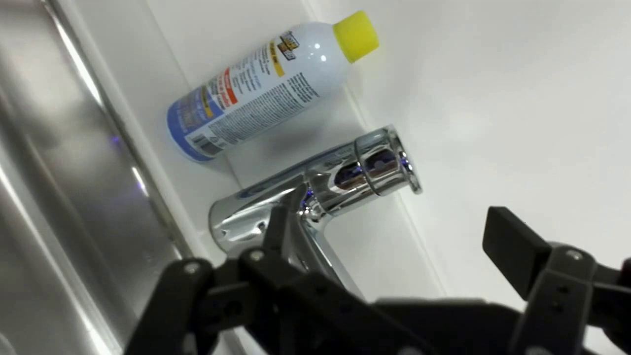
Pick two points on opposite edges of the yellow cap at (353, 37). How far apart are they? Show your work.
Physical size ≈ 3.0 cm
Opposite edges: (339, 45), (373, 27)
Size in pixels = √((373 - 339)² + (45 - 27)²) = 38 px
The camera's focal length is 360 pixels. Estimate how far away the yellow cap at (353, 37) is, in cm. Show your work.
Distance = focal length × physical size / size in pixels = 360 × 3.0 / 38 = 28.4 cm
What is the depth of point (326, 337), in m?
0.08
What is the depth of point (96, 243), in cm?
32.9
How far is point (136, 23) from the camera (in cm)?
36.9
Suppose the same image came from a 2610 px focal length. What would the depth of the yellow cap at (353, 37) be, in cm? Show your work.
Distance = focal length × physical size / size in pixels = 2610 × 3.0 / 38 = 206.1 cm
